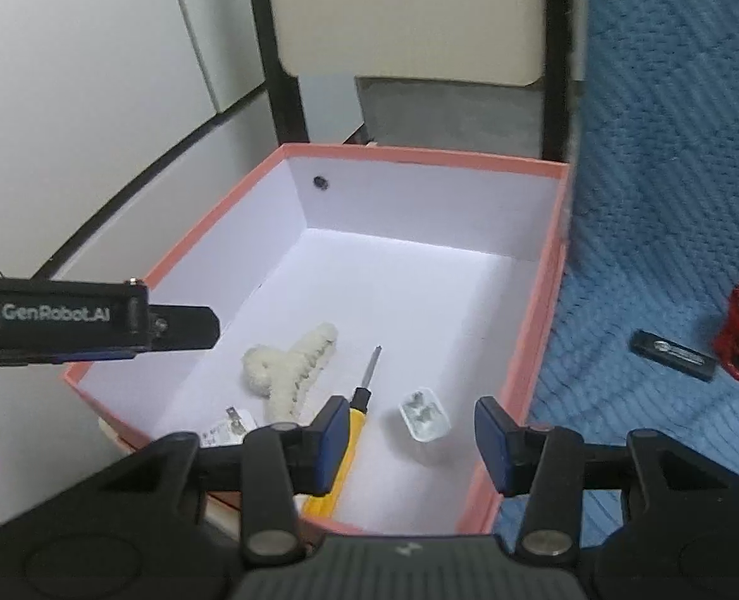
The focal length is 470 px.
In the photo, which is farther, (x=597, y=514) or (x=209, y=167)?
(x=209, y=167)

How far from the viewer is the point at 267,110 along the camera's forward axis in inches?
26.37

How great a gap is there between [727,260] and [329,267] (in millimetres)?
410

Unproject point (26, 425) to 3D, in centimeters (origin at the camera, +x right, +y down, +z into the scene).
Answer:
(-41.1, 14.7, 43.1)

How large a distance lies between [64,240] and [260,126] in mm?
346

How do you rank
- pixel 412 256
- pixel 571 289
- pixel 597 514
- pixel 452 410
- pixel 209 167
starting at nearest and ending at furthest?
pixel 597 514 → pixel 452 410 → pixel 571 289 → pixel 412 256 → pixel 209 167

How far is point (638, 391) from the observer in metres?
0.33

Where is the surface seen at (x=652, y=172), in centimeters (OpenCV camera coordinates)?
(23.9, -11.0, 33.7)

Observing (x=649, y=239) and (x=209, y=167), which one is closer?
(x=649, y=239)

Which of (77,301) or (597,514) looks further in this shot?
(597,514)

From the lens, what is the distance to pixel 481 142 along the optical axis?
1.42 m

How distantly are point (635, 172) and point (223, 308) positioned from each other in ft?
1.36

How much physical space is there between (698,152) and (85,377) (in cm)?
52.9

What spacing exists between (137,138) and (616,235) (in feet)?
1.76

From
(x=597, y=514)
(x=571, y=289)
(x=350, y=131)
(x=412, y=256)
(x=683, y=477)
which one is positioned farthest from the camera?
(x=350, y=131)

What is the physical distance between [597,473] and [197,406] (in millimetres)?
398

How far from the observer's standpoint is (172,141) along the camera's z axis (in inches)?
21.32

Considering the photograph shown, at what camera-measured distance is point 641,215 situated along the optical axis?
0.37 m

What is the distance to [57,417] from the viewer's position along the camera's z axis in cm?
47.1

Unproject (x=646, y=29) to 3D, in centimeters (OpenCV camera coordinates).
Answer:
(20.4, -20.7, 26.5)

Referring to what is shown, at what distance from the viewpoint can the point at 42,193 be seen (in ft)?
1.33

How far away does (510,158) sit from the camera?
1.276ft

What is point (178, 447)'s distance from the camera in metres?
0.08
